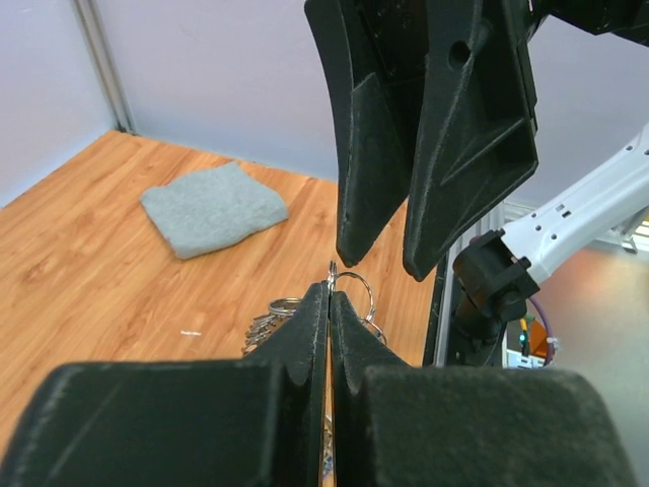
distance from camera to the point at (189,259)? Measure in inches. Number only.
23.3
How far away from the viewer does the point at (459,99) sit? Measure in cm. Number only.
14.1
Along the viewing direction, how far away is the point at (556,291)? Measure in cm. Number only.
60.0
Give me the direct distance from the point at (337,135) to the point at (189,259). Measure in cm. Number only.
47.0
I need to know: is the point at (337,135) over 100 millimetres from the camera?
yes
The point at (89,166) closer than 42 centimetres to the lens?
no
